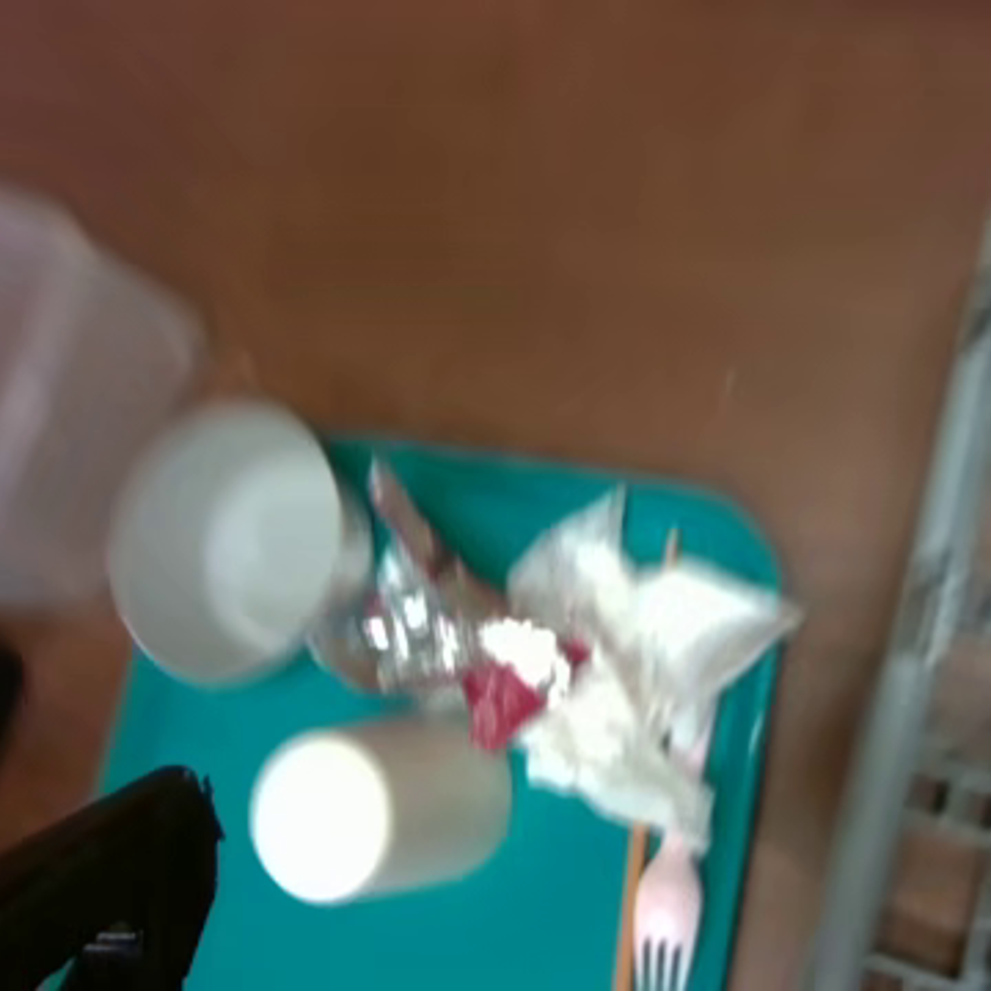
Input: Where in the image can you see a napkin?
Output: <640, 648>
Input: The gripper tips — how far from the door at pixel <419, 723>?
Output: Door not visible
